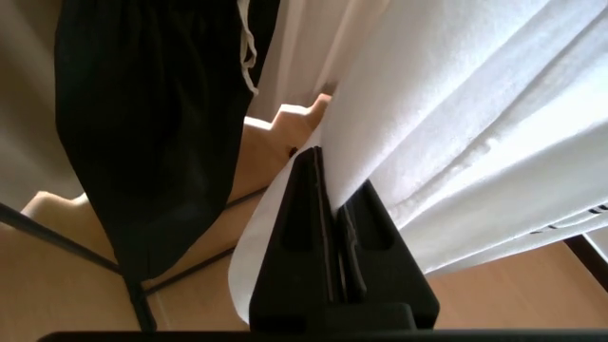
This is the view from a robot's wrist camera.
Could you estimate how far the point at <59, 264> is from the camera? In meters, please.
About 1.147 metres.
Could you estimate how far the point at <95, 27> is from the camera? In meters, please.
About 0.201 metres.
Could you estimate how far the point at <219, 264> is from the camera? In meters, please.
About 1.183 metres.
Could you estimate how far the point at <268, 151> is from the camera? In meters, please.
About 1.433 metres.
